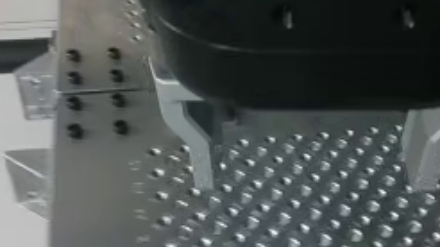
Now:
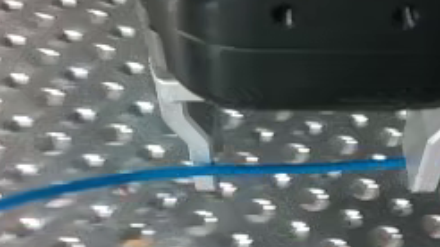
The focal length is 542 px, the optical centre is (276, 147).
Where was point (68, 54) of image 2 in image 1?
[428, 223]
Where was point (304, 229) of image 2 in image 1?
out of view
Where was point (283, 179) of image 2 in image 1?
out of view
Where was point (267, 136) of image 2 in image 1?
out of view
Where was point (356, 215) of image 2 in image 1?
out of view
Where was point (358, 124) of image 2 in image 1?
out of view
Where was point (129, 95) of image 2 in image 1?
out of view
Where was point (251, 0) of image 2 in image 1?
on the gripper
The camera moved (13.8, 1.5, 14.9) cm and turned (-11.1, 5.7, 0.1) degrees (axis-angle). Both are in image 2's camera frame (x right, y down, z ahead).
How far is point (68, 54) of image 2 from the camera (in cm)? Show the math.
Same point in image 1: (428, 223)
Lens distortion: small
Corrected for the turn = (428, 223) rotated by (11.1, -5.7, -0.1) degrees = (370, 117)
Parallax in x = 370 - 68 = 302 px
Pixels from centre = 370 - 276 = 94 px
Depth = (focal length · move right - pixels from centre · move ahead) / parallax = (542 · 13.8 - 94 · 14.9) / 302 = (7479.6 - 1400.6) / 302 = 6079 / 302 = 20.1 cm
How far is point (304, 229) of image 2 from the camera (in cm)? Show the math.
Same point in image 1: out of view, so can't triangulate
Depth ≈ 17.9 cm
